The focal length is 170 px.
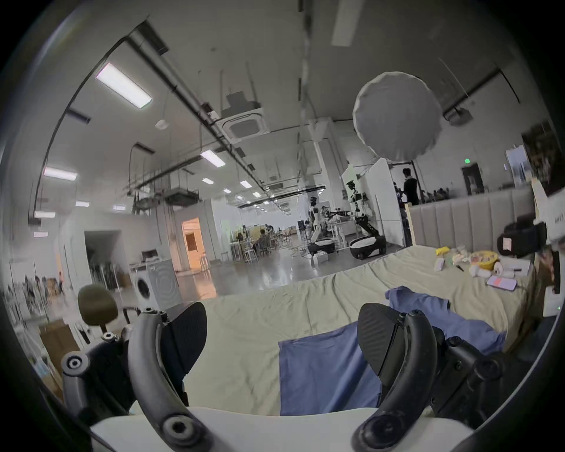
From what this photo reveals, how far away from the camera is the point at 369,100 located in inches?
38.45

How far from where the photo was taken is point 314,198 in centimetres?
447.6

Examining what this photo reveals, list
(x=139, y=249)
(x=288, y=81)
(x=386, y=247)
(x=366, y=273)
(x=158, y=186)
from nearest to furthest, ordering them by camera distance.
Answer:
(x=366, y=273) → (x=386, y=247) → (x=288, y=81) → (x=139, y=249) → (x=158, y=186)

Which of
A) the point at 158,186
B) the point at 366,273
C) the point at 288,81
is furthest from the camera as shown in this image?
the point at 158,186

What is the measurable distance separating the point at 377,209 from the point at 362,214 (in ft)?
3.388

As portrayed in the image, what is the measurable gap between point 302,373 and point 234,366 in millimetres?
241

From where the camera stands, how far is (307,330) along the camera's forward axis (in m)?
0.590

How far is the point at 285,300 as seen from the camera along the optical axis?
94.6cm

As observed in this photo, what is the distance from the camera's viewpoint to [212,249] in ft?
23.382

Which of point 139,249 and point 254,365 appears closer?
point 254,365

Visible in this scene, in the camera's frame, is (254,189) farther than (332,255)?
Yes

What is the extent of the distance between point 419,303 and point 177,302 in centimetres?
306.1

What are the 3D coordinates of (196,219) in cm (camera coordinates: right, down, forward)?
(-410.6, -36.3, 729.5)

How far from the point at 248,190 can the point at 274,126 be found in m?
3.399

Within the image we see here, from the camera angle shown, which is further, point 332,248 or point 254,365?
point 332,248

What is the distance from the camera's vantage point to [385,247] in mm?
2796

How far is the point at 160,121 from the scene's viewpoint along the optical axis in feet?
6.989

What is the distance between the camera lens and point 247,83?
3.676 meters

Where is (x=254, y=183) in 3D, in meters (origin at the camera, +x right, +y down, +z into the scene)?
(-1.431, -2.212, 8.252)

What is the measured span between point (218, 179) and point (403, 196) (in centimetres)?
798.3

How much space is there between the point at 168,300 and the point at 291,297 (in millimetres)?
2272

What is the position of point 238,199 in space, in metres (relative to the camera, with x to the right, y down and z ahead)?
(-2.241, -1.391, 8.263)

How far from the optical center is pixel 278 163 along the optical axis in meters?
8.526
